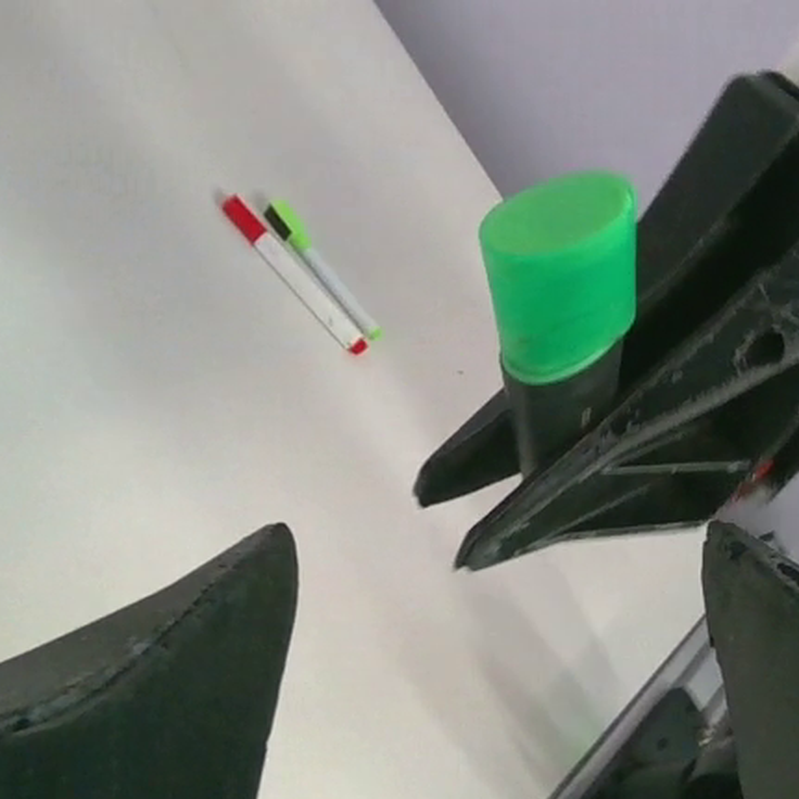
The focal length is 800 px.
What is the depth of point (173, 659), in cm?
9.4
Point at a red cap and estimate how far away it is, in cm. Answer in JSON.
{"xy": [234, 208], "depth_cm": 48.8}
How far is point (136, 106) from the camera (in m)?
0.48
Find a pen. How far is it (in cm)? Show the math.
Pixel: (310, 291)
Edges: (225, 199), (364, 350)
Span in pixels = sqrt((364 - 225)**2 + (350 - 199)**2) = 205 px
Actual span ~ 12.5 cm
Depth = focal length * actual span / span in pixels = 800 * 12.5 / 205 = 48.8 cm
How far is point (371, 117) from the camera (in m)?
0.62
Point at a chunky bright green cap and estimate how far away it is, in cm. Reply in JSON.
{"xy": [555, 232], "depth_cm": 12.5}
